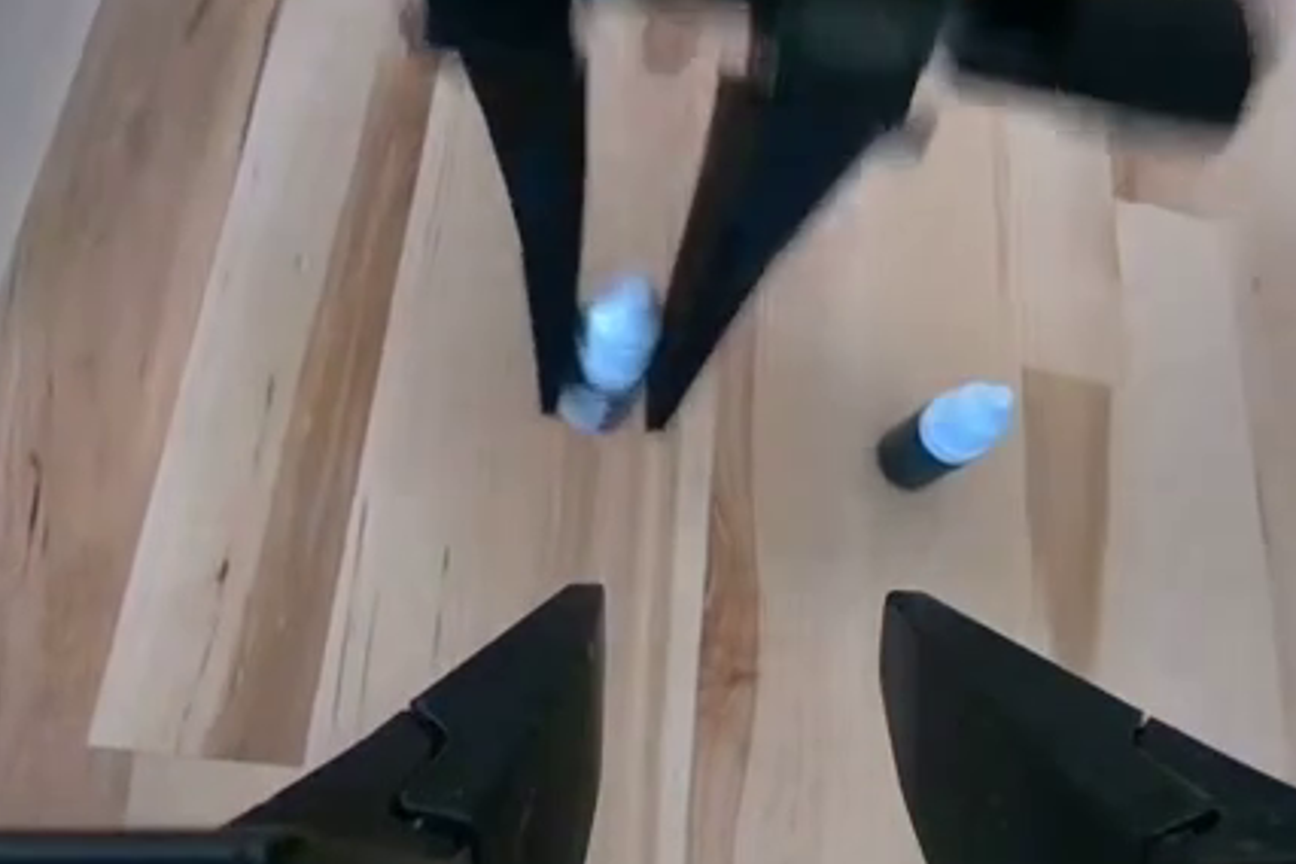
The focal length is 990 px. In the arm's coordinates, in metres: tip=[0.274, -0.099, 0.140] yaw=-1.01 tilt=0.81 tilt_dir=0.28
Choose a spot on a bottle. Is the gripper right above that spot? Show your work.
Bottle: at (953, 430)
Where the gripper would land: (558, 783)
Gap right in the image ≈ 0.088 m
Gap up in the image ≈ 0.083 m
Image right, in the arm's axes = (cos(yaw), sin(yaw)) = (cos(-1.01), sin(-1.01)) = (0.532, -0.847)
Image up, in the arm's axes = (-sin(yaw), cos(yaw)) = (0.847, 0.532)
Move = gap right × image right + gap up × image up = 0.088 × (0.532, -0.847) + 0.083 × (0.847, 0.532) = (0.117, -0.030) m
Goal = tip + move = (0.274, -0.099) + (0.117, -0.030) = (0.391, -0.129) m
Distance to move = √(0.117² + (-0.030)²) = 0.121 m
Lined up (within 0.02 m)? 0.121 ≥ 0.02, so no
